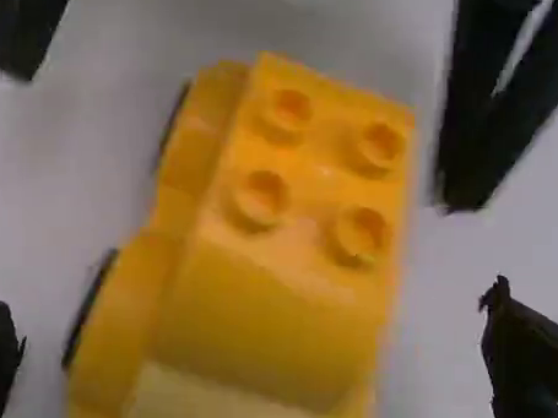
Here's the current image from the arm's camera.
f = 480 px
Where does the yellow block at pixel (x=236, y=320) sit relative to the end effector, in its frame, along all three axes?
The move that takes the tool tip to the yellow block, in its own frame, is 0.2 centimeters left, 1.6 centimeters up and 1.5 centimeters back.
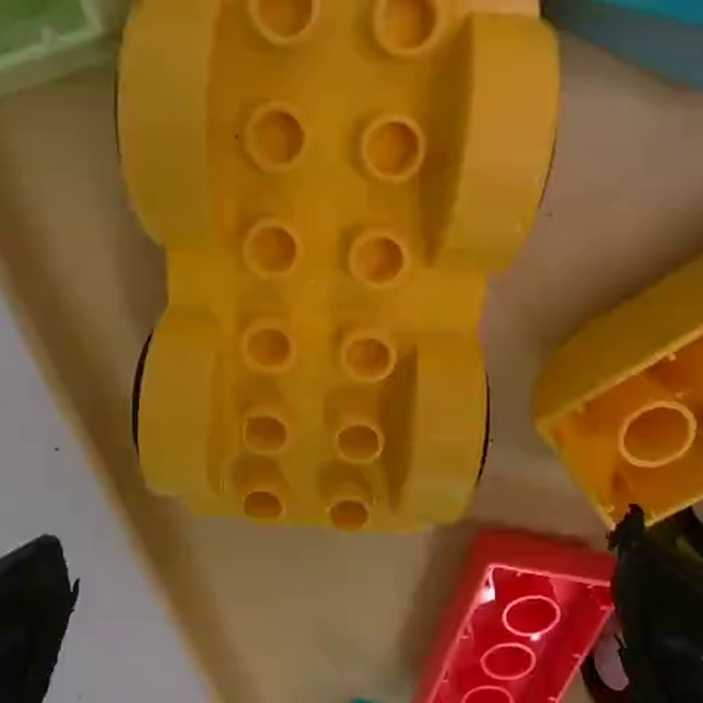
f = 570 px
Where does the red block at pixel (x=529, y=608) sit relative to the end effector, in its frame, along all three axes?
The move that takes the tool tip to the red block at pixel (x=529, y=608), in its own frame, is 4.3 centimeters right, 3.7 centimeters down and 2.2 centimeters forward.
